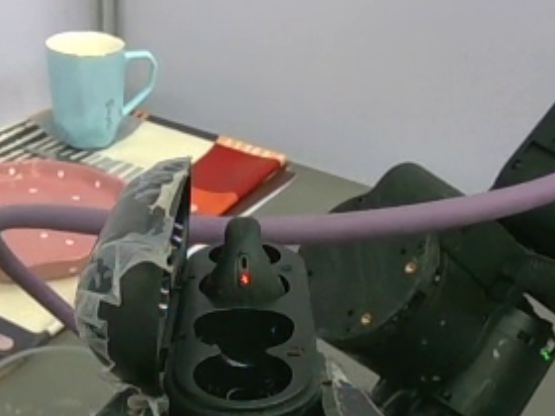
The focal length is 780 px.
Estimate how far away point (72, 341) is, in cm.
58.0
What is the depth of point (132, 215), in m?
0.117
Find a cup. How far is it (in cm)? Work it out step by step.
Position in the image: (90, 62)
Edge pixels: (101, 32), (101, 148)
Size in the image = 148 - 32 = 116 px
True size ≈ 12.6 cm
Depth = focal length × true size / size in the image = 780 × 12.6 / 116 = 84.7 cm
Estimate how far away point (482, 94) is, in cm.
79.4
